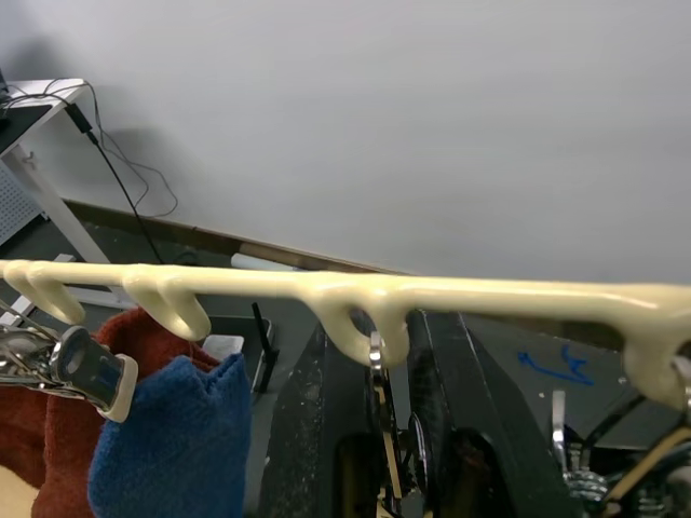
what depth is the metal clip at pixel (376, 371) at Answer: about 6.9 centimeters
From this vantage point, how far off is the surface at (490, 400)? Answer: about 6.4 centimeters
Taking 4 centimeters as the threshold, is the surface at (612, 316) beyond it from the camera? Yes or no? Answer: yes
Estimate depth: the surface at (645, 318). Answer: about 6.1 centimeters
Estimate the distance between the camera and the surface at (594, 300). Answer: about 6.2 centimeters
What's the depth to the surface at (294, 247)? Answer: about 119.1 centimeters
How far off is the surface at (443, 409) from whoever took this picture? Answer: about 6.3 centimeters
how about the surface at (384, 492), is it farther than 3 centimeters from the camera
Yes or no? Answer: yes
